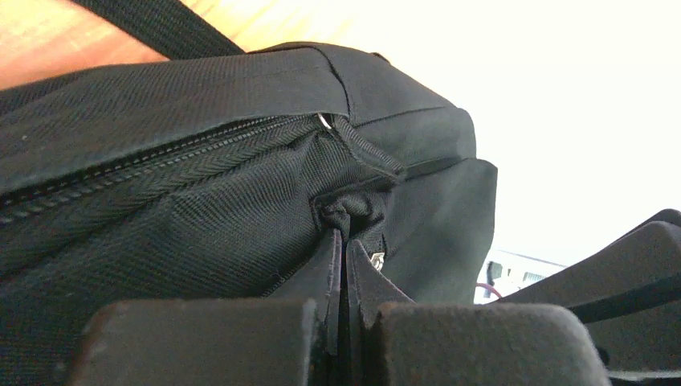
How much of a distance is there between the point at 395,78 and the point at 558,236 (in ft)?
2.004

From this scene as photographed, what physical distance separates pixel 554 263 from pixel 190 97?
0.779m

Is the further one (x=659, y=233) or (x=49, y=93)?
(x=659, y=233)

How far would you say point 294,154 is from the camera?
0.122 meters

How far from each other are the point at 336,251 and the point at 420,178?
102 mm

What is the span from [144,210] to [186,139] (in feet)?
0.074

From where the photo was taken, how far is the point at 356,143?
5.76 inches

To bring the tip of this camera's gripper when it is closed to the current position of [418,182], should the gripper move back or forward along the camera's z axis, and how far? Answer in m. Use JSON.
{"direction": "forward", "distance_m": 0.054}

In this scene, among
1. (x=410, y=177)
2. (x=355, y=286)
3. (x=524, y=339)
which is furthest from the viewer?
(x=410, y=177)

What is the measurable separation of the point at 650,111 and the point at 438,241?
14.11 inches

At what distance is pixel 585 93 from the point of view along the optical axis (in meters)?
0.414

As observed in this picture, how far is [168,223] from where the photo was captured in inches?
3.83

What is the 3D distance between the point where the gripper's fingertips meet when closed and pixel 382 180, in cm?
3.8

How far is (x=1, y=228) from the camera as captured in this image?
0.076m

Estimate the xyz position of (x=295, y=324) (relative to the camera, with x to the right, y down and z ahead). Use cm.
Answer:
(-0.5, 1.3, 3.4)

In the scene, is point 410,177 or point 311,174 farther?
point 410,177

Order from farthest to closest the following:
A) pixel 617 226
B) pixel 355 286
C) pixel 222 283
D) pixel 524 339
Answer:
pixel 617 226
pixel 222 283
pixel 355 286
pixel 524 339

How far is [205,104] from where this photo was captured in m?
0.102

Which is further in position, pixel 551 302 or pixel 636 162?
pixel 636 162

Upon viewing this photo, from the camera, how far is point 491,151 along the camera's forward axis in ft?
1.842

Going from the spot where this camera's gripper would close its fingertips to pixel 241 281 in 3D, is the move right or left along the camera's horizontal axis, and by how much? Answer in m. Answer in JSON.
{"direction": "left", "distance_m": 0.036}

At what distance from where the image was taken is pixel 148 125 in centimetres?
9.4

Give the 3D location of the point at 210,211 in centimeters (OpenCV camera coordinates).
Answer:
(-4.1, 0.5, 10.5)

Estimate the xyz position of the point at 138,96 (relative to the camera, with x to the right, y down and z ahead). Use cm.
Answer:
(-6.3, -3.1, 10.4)

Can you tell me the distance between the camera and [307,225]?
137 millimetres

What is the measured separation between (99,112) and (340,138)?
79 millimetres

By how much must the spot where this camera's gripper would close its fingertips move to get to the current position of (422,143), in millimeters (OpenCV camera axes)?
(43, -48, 44)
